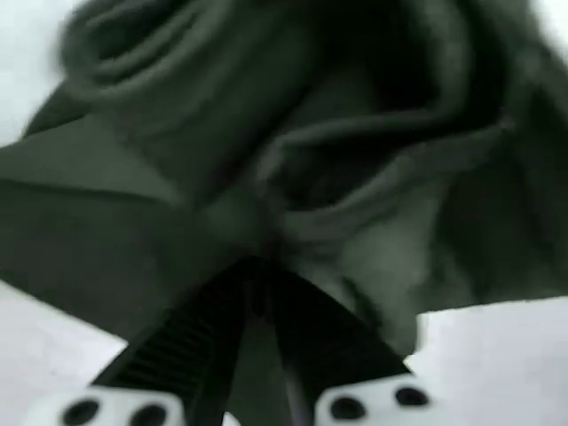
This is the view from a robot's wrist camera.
[request] What's the distance from my viewpoint to the spot at pixel (100, 166) (inches)?
[reply] Around 5 inches.
[request] I'm trying to tell which is farther from the camera, the spot at pixel (21, 405) or the spot at pixel (30, 190).
[reply] The spot at pixel (21, 405).
[request] Give an estimate of the distance between the spot at pixel (74, 107) and the spot at pixel (501, 346). (Unit: inches)
[reply] Around 8 inches.
